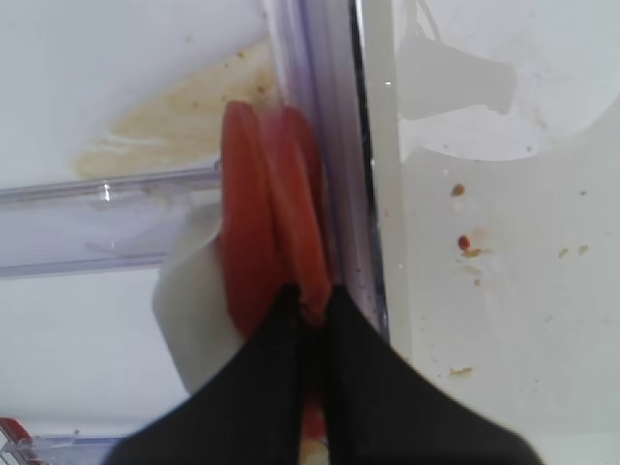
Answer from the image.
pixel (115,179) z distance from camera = 6.1 inches
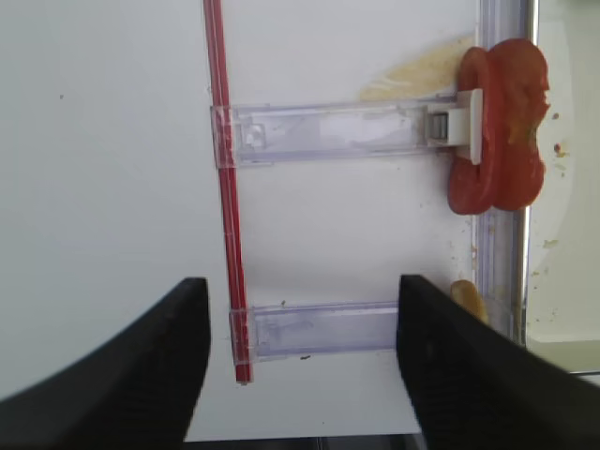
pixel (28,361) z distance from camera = 12.9 inches
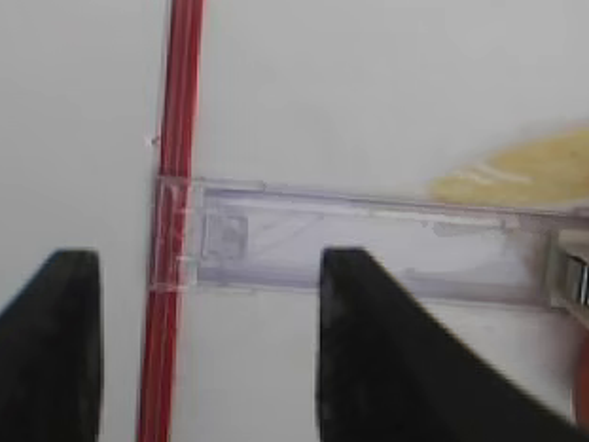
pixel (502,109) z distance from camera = 12.3 inches
